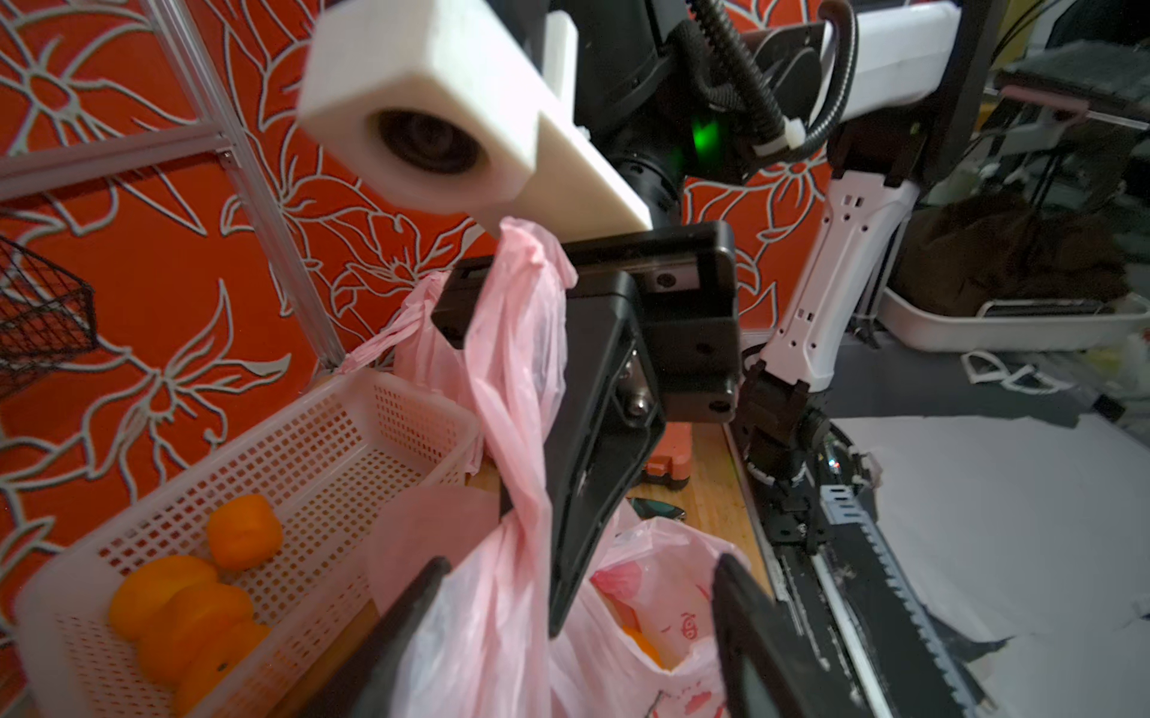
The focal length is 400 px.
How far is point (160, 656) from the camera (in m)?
0.343
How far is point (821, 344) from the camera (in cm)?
40.2
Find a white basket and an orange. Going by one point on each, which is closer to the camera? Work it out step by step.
White basket: at (369, 437), depth ≈ 60.4 cm
Orange: at (245, 532), depth ≈ 43.3 cm
Depths: 43.3 < 60.4
Answer: orange
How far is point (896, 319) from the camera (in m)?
0.683
